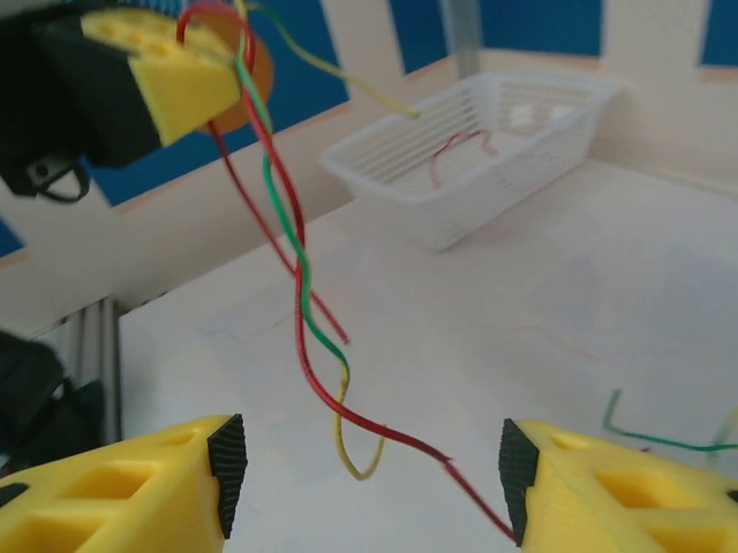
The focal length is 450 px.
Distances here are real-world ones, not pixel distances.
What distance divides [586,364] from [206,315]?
45.9 cm

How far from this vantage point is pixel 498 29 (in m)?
0.728

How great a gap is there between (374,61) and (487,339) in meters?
0.525

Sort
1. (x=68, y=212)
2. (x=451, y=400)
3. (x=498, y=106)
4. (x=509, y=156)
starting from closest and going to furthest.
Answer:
(x=451, y=400) < (x=509, y=156) < (x=68, y=212) < (x=498, y=106)

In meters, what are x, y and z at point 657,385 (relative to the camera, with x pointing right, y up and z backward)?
(0.231, -0.086, -0.356)

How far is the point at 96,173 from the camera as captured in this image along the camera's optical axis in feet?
2.061

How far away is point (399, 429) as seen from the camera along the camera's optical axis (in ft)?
1.281

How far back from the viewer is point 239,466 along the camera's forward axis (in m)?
0.093

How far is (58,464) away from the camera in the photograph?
71 millimetres

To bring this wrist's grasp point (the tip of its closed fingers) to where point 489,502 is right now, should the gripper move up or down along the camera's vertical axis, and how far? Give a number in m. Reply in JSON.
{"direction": "down", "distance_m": 0.129}

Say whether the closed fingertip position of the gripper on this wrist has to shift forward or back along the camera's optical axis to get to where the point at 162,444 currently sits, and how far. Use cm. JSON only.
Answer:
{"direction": "back", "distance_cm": 1.7}

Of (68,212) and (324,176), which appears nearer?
(68,212)

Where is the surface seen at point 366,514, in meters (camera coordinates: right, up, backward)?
(0.000, -0.180, -0.340)

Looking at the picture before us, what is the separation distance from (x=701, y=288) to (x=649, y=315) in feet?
0.193

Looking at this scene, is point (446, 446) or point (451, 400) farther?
point (451, 400)

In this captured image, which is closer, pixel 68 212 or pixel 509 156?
pixel 509 156

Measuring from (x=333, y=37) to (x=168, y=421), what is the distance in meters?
0.590

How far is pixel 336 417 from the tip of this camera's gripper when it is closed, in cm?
32.9

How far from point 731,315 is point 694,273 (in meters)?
0.059

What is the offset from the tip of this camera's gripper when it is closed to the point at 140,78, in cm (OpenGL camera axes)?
(-8.8, 10.9, -7.8)

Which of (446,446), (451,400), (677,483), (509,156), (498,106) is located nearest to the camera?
(677,483)

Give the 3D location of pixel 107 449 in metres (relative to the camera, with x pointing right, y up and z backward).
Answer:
(-0.043, -0.029, -0.075)

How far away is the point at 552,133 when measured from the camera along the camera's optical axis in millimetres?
530

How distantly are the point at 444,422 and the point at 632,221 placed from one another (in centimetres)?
33.3

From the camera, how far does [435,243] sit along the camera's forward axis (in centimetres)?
55.5

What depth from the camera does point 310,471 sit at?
381mm

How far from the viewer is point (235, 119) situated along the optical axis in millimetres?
682
